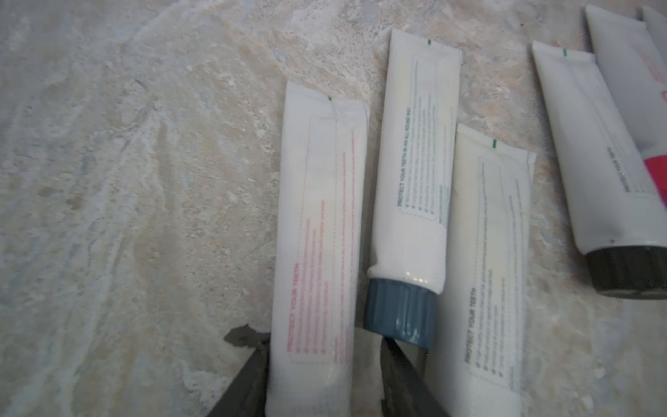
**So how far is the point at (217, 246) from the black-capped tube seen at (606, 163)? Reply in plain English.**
~21 cm

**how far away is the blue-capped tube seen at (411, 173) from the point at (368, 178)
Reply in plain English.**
roughly 2 cm

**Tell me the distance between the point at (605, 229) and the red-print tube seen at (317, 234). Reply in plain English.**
That's roughly 14 cm.

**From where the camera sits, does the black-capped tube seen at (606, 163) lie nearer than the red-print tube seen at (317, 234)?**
no

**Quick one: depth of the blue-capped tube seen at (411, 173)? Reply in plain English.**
The blue-capped tube seen at (411, 173) sits about 11 cm away.

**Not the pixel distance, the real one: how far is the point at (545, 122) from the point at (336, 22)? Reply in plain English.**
~15 cm

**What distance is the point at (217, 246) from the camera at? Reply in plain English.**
Its depth is about 11 cm.

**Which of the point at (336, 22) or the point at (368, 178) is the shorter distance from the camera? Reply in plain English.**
Looks like the point at (368, 178).

